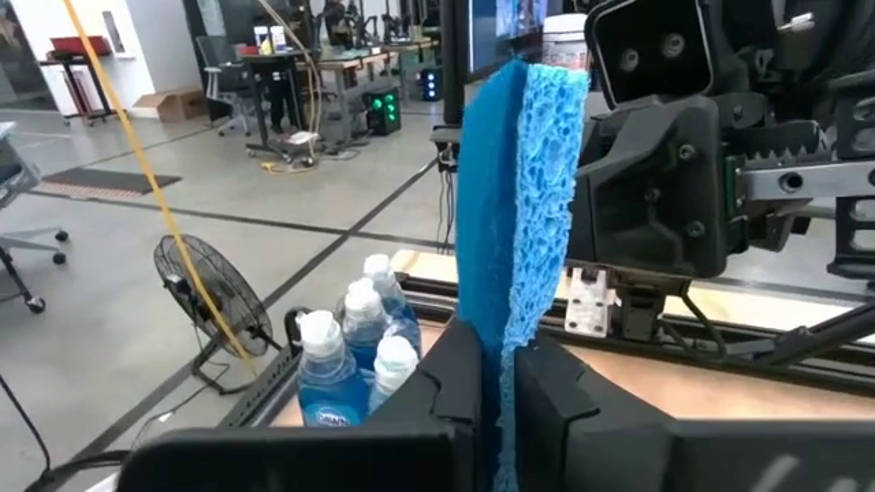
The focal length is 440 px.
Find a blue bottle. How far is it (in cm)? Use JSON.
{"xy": [335, 391], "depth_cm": 35.6}
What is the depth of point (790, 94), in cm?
18.5
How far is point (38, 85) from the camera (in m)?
5.632
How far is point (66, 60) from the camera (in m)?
5.469
